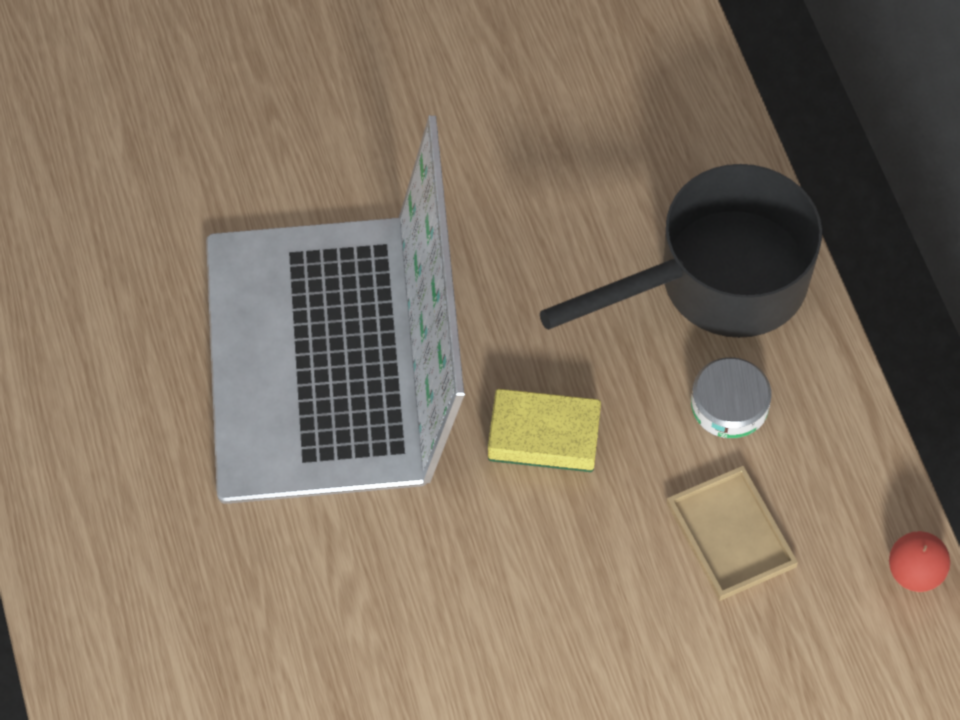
### How far is the spot at 303,65 from me, looking through this camera? Report lengths in centimeters.
Somewhere near 266 centimetres.

### From the camera, how far is the tray @ 731,533? Report lengths in centimeters.
Estimated at 237 centimetres.

### what is distance of the sponge @ 544,430 to the camera
Report lengths in centimeters.
That's 240 centimetres.

